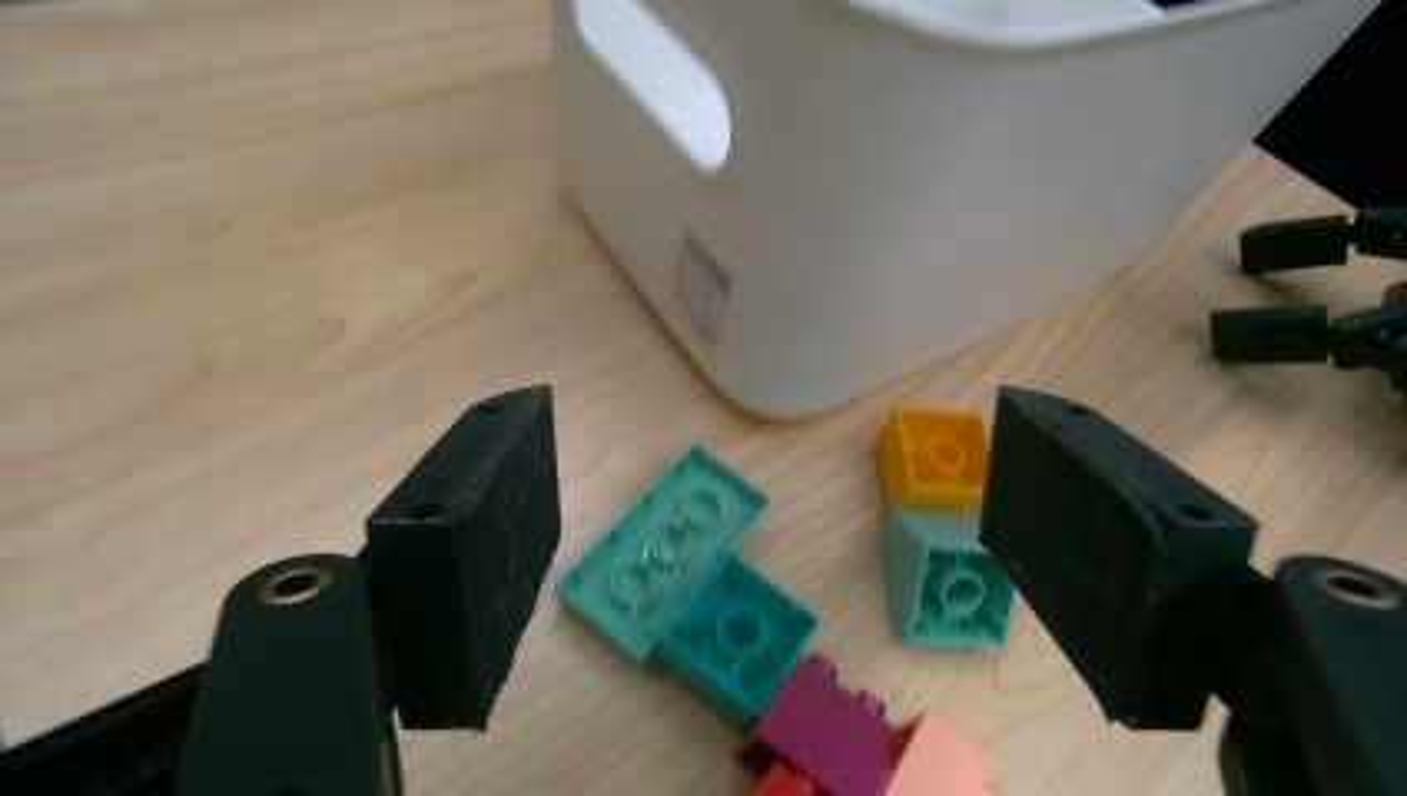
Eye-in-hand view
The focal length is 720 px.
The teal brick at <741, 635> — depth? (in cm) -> About 19.5 centimeters
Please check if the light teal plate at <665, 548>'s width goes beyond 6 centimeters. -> No
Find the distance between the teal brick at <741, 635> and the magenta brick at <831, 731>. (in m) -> About 0.035 meters
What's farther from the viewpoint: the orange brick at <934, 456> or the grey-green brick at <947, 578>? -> The orange brick
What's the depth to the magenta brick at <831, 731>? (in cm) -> About 17.1 centimeters
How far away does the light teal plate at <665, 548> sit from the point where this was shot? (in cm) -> About 21.5 centimeters
